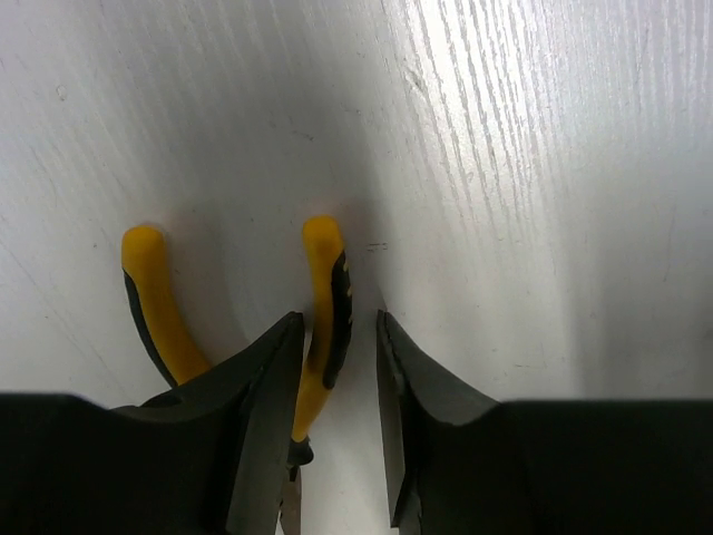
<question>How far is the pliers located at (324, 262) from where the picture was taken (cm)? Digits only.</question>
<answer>13.4</answer>
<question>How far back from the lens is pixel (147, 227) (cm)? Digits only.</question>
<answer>13.1</answer>
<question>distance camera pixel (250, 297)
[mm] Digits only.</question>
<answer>144</answer>
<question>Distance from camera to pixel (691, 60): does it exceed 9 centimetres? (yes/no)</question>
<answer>Yes.</answer>
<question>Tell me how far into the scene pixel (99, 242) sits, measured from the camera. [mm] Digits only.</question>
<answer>136</answer>
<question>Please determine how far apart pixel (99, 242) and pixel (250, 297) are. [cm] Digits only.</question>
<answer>4.9</answer>
